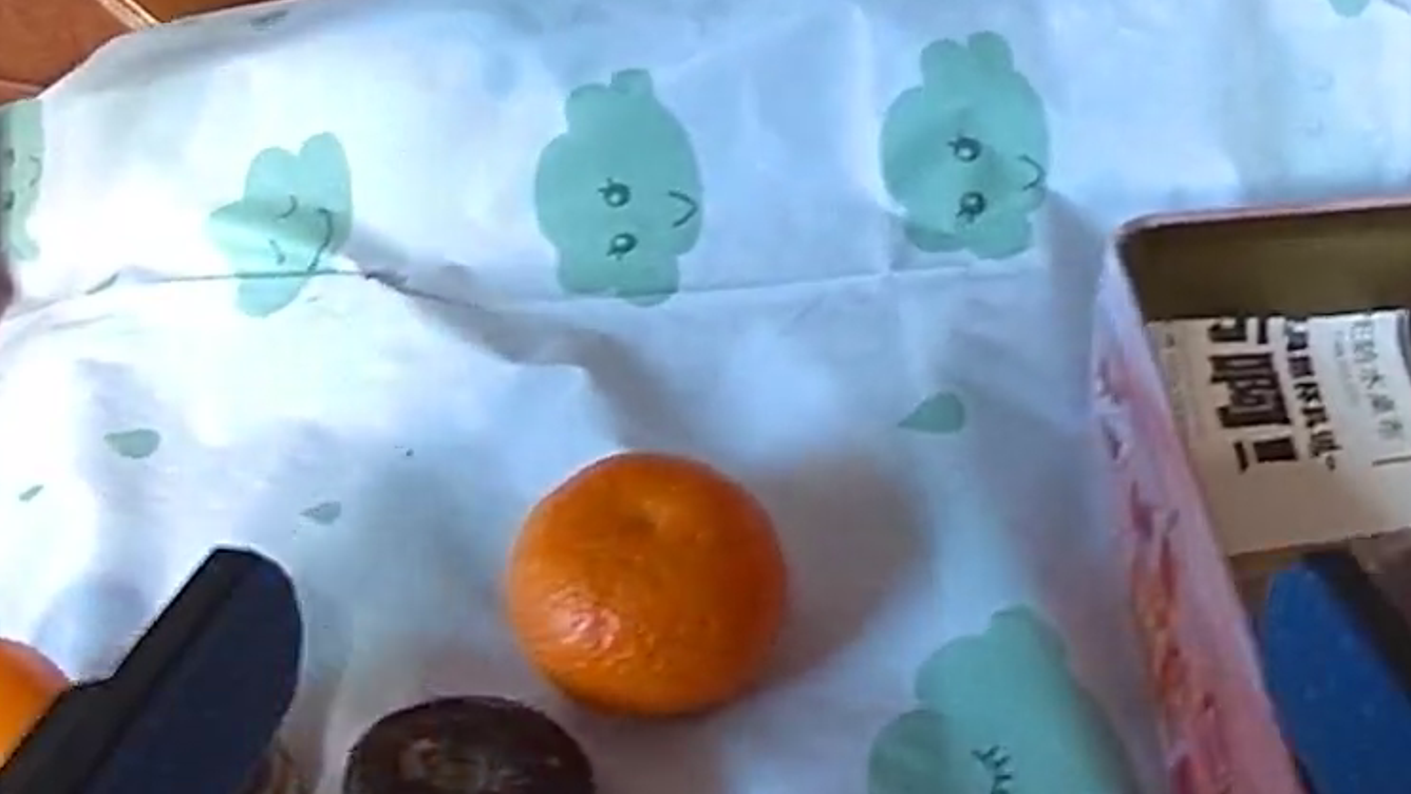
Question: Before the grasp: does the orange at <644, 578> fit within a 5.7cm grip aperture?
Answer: yes

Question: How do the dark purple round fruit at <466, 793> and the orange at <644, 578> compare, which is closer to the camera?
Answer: dark purple round fruit

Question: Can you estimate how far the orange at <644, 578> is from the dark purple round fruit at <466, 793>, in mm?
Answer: 44

